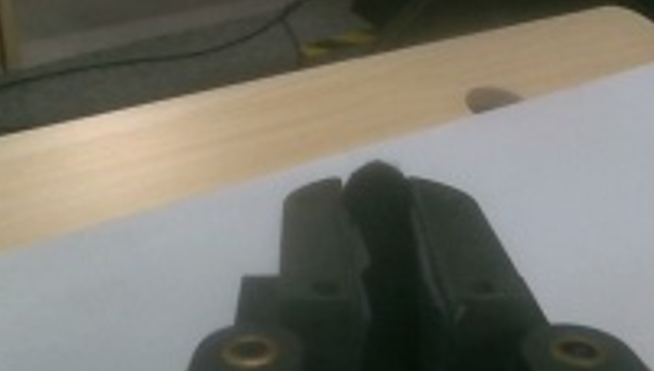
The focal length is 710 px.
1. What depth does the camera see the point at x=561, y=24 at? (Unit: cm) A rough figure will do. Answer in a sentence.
The estimated depth of the point at x=561, y=24 from the camera is 61cm.
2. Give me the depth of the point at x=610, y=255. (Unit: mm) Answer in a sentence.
The estimated depth of the point at x=610, y=255 from the camera is 364mm.
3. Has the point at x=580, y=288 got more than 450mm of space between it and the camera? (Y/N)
N
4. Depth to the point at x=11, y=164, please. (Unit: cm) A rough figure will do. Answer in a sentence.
In this image, the depth of the point at x=11, y=164 is roughly 36cm.
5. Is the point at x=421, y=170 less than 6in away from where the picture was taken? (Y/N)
N
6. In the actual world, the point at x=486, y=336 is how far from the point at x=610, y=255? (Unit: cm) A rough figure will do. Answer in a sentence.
Measured in 3D, the distance from the point at x=486, y=336 to the point at x=610, y=255 is 31cm.
